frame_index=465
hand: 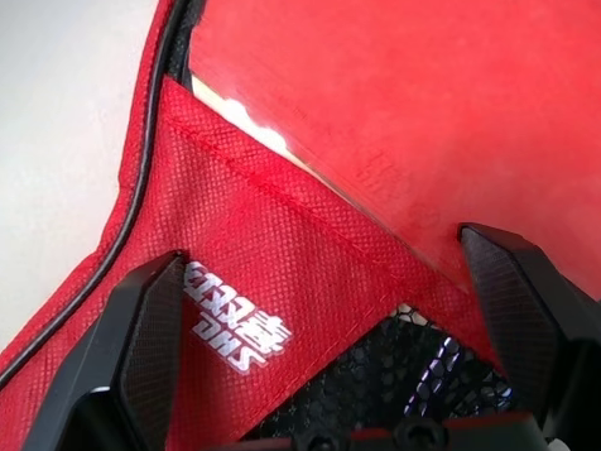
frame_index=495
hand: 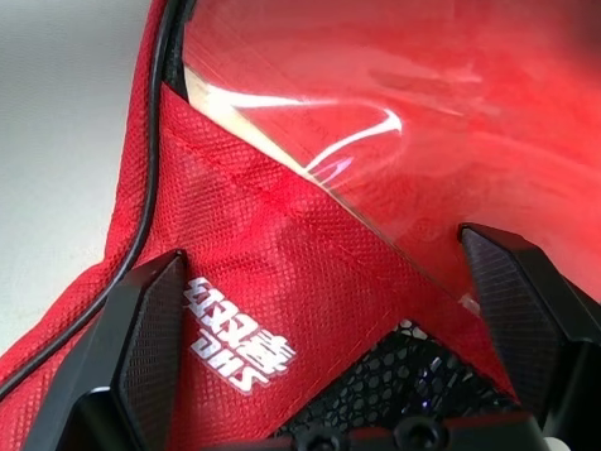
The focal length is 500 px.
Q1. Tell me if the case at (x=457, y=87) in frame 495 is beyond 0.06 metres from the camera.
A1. yes

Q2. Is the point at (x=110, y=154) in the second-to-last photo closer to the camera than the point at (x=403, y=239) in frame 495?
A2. no

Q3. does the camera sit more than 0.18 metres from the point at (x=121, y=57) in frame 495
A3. no

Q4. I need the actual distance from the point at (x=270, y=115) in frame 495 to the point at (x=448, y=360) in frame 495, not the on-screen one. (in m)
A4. 0.078

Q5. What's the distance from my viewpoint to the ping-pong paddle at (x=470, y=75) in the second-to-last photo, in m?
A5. 0.139

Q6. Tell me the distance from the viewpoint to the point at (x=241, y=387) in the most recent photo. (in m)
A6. 0.116

